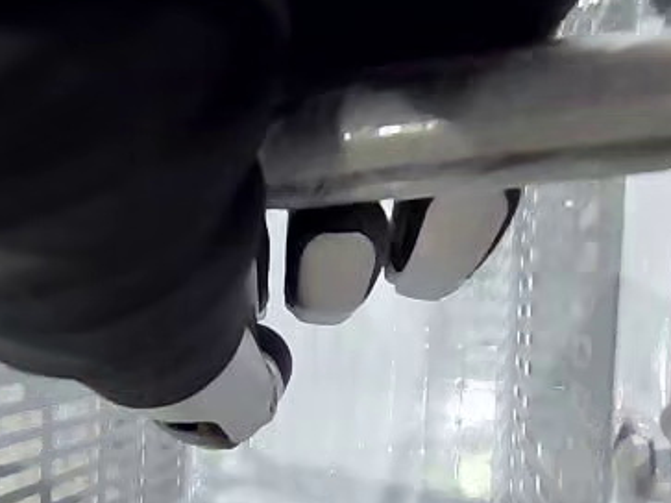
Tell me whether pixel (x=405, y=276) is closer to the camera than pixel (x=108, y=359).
nope
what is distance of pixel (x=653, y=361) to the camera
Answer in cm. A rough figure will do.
17 centimetres
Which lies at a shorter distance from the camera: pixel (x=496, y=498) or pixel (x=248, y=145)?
pixel (x=248, y=145)
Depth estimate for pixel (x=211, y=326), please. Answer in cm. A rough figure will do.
8 centimetres
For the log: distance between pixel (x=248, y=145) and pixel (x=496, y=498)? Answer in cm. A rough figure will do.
35 centimetres
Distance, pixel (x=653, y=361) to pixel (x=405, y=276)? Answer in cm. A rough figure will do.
10 centimetres
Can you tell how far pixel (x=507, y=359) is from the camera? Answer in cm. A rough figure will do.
38 centimetres
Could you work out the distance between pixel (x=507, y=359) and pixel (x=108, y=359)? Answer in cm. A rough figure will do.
34 centimetres
